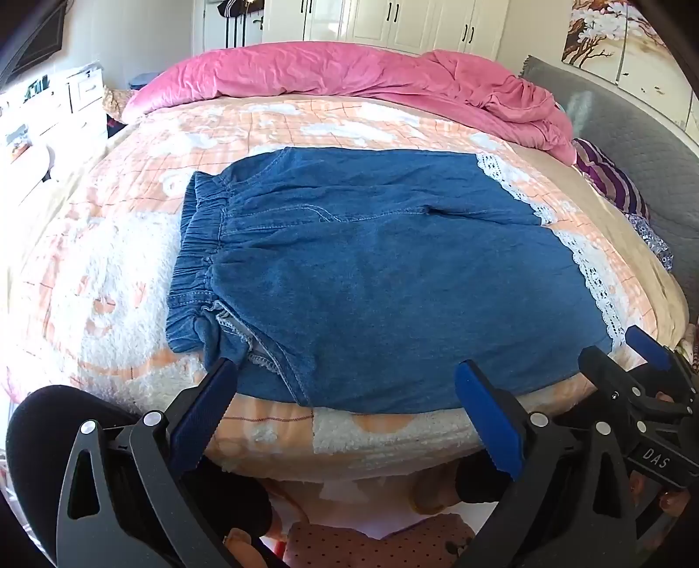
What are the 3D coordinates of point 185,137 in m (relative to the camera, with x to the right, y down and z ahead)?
(-0.334, -0.310, 0.417)

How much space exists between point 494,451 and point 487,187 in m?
0.366

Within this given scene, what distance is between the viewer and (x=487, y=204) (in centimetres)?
30.1

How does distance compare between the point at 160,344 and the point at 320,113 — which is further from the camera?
the point at 320,113

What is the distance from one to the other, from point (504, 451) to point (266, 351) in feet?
0.443

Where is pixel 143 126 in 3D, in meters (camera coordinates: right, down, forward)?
(-0.575, -0.454, 0.487)

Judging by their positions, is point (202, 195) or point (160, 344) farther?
point (202, 195)

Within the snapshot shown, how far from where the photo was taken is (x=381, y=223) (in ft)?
0.770

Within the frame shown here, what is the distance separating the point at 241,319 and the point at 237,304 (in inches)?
0.44

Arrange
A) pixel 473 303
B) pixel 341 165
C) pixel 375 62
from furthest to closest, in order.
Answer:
1. pixel 375 62
2. pixel 341 165
3. pixel 473 303

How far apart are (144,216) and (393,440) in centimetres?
34.8

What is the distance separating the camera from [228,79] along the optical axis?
2.026 ft

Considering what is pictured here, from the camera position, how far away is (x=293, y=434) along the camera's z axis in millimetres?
147

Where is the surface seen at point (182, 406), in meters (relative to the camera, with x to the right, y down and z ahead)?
(-0.054, 0.040, 0.070)

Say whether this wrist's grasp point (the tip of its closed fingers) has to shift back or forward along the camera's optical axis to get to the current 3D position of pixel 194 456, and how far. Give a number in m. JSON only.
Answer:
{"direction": "back", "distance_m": 0.066}

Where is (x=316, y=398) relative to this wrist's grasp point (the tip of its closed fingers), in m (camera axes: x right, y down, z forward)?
(-0.017, 0.030, 0.016)

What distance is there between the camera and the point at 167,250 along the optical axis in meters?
0.215

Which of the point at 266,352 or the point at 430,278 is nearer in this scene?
the point at 266,352

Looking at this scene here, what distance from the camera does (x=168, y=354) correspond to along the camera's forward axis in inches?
6.24

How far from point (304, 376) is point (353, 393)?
0.031 meters

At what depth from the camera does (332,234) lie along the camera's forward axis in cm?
22.3

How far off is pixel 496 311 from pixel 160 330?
0.882ft

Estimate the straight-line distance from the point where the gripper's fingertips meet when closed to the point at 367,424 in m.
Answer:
0.060

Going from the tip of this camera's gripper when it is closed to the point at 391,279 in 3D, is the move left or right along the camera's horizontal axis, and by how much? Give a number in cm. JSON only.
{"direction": "right", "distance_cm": 3.4}

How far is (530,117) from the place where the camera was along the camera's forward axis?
0.686 m

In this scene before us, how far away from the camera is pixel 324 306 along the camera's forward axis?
0.181m

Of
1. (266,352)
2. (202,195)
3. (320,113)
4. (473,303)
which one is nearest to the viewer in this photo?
(266,352)
